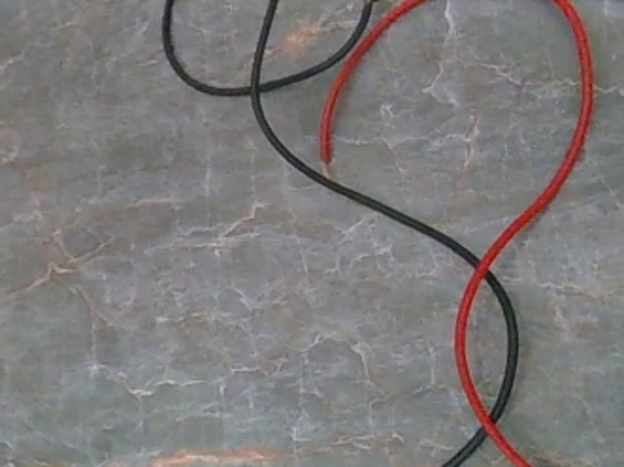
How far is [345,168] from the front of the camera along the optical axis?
0.287m

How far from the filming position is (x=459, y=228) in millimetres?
266

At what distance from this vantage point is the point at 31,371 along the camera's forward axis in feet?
1.062

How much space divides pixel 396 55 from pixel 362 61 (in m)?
0.014

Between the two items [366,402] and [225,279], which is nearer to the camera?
[366,402]

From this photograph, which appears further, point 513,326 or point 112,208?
point 112,208

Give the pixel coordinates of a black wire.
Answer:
(262, 10)

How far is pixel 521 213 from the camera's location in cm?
26.0

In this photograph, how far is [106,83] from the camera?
13.39 inches

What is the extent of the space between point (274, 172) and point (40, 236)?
0.122 metres

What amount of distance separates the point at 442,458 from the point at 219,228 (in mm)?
123

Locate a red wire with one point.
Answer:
[583,121]

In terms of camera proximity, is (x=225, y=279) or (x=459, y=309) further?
(x=225, y=279)

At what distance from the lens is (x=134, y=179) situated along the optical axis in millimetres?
323

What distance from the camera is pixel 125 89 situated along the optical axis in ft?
1.100

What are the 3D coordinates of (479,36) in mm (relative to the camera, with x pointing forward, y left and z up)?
(277, -61, 72)

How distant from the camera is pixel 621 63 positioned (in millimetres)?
257

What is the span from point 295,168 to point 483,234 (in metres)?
0.078

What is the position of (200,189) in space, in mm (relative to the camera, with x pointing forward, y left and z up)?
(309, 47, 19)
